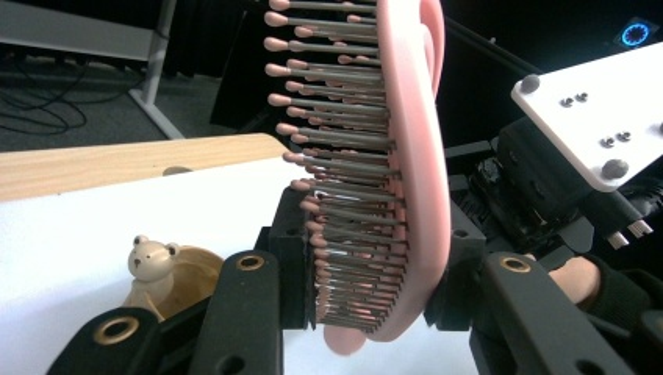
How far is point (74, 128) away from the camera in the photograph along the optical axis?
4.533 feet

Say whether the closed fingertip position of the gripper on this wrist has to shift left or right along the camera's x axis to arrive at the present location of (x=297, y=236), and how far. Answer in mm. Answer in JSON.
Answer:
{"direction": "left", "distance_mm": 17}

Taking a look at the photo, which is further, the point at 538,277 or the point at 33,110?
the point at 33,110

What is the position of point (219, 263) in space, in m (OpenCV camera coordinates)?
(-0.086, 0.058, 0.262)

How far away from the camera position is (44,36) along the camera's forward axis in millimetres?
1300

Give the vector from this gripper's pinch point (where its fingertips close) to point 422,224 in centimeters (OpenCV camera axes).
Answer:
(0.9, 0.0, -4.4)

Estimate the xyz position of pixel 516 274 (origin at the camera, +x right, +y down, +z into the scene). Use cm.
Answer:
(3.7, 1.7, 6.8)

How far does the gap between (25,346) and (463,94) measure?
1.25m

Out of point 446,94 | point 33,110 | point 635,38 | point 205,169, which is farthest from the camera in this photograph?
point 33,110

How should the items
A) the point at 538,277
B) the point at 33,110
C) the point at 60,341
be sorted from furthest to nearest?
the point at 33,110, the point at 60,341, the point at 538,277

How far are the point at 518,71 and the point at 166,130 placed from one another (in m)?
1.49

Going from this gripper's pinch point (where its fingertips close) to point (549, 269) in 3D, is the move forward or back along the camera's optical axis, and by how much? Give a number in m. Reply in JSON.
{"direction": "forward", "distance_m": 0.043}

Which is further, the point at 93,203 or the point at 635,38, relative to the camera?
the point at 635,38

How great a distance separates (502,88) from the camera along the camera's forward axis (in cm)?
111.3

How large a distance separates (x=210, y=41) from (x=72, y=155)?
197.9 centimetres

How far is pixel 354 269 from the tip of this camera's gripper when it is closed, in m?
0.03

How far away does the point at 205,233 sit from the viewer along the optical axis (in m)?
0.38

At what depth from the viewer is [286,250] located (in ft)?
0.26

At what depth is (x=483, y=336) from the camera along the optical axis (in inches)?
2.92

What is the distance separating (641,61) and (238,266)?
186 millimetres

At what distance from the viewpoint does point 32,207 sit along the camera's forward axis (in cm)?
30.9

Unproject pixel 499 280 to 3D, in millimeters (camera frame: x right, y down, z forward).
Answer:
(33, 18, 66)

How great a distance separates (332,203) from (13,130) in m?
1.66

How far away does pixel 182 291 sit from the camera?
0.26 m

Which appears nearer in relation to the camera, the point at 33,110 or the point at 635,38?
the point at 635,38

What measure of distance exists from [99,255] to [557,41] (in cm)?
126.4

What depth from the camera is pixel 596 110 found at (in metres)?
0.14
